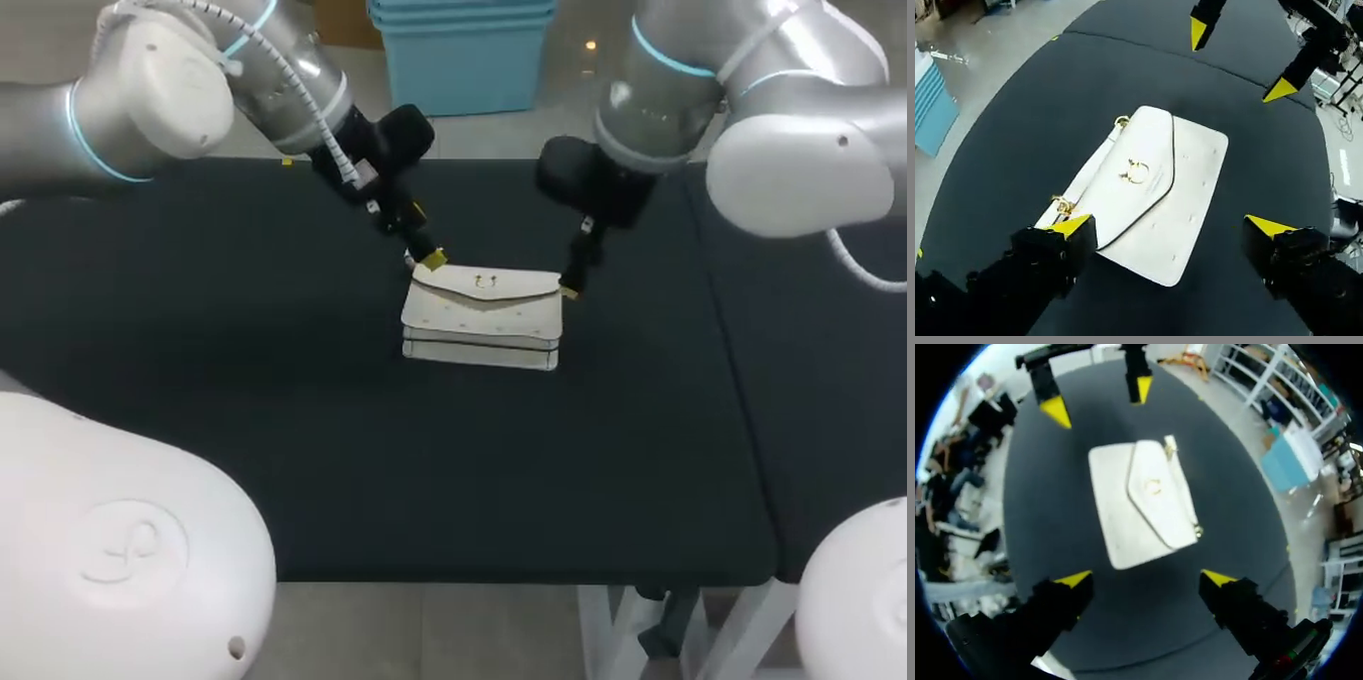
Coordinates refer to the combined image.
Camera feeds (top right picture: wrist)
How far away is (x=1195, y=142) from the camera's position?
0.879 ft

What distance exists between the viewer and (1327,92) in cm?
131.2

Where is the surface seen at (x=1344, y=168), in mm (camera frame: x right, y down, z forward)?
(1759, 72, 1213)

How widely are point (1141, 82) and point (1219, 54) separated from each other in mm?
224

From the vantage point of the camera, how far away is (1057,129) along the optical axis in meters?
0.331

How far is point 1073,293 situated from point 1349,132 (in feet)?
8.479

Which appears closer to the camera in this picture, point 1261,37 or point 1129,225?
point 1129,225

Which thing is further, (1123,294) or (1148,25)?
(1148,25)

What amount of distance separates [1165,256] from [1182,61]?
0.390 m

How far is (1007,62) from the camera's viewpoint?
1.552m

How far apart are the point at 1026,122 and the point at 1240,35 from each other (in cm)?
60.6

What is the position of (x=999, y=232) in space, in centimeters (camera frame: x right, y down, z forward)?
(-20.9, 9.9, 25.7)

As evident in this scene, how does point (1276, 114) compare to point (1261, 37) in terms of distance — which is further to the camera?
point (1261, 37)

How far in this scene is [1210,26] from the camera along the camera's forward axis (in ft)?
0.581

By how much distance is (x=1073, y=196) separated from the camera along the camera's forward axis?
0.933ft

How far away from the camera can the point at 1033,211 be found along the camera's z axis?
27.5 cm

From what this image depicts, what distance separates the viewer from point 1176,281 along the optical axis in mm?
195
